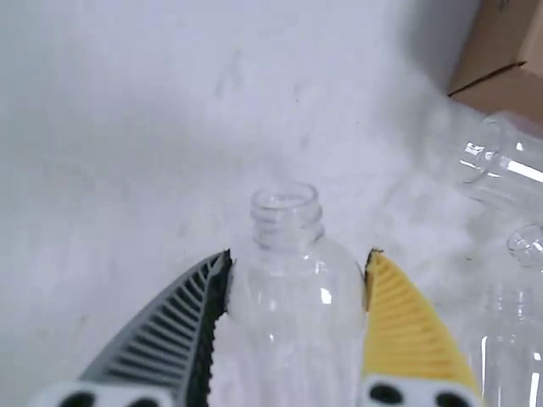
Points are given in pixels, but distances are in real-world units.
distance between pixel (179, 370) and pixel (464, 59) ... 190 mm
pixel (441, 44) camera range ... 198 mm
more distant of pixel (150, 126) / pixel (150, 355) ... Pixel (150, 126)
